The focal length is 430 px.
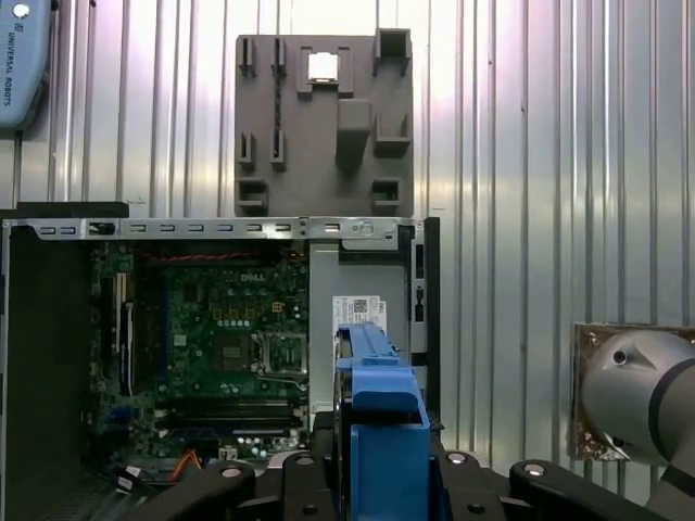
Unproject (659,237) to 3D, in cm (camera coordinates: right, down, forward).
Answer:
(38.1, -3.4, 51.6)

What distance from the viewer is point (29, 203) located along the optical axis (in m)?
0.358

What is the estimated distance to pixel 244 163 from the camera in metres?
0.484

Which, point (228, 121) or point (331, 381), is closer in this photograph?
point (331, 381)

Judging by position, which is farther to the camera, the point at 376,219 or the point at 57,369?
the point at 57,369

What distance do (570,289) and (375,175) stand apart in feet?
0.885

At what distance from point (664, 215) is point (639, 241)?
4.5 centimetres

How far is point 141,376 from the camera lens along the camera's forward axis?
0.426m

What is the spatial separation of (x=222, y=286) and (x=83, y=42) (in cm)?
33.6

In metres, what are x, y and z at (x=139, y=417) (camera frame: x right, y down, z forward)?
(-0.227, 0.168, 0.473)

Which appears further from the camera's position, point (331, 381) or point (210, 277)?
point (210, 277)

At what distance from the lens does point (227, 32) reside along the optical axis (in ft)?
1.673

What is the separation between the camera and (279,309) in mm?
471

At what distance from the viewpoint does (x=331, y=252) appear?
344 millimetres

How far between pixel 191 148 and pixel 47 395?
296 mm

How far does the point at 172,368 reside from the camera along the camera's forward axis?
47.2 cm

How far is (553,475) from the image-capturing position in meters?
0.108

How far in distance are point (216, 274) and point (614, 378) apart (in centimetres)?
45.0

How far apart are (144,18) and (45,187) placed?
0.231m

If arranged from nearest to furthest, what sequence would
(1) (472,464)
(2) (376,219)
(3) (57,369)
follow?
(1) (472,464), (2) (376,219), (3) (57,369)

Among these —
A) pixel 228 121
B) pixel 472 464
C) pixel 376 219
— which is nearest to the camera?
pixel 472 464

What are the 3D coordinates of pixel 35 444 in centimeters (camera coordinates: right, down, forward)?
(-26.5, 15.3, 36.5)

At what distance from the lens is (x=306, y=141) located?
50.0 cm
